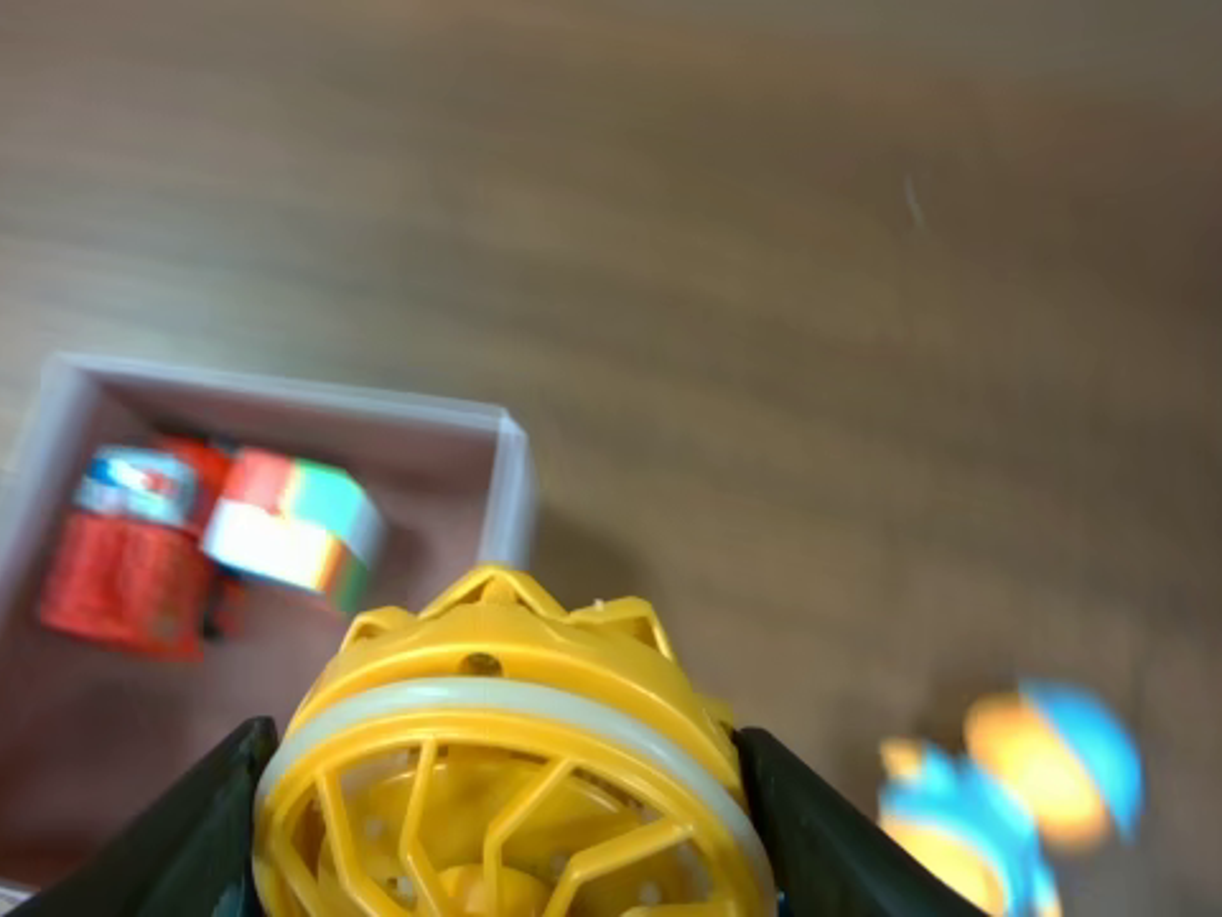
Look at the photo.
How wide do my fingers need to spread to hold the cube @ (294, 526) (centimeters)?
Approx. 6.9 centimeters.

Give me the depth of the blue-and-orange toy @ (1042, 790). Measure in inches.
Approx. 11.7 inches.

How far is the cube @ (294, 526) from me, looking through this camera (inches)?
Approx. 13.3 inches.

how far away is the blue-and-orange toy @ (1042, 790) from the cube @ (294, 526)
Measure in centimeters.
Approx. 30.0 centimeters.

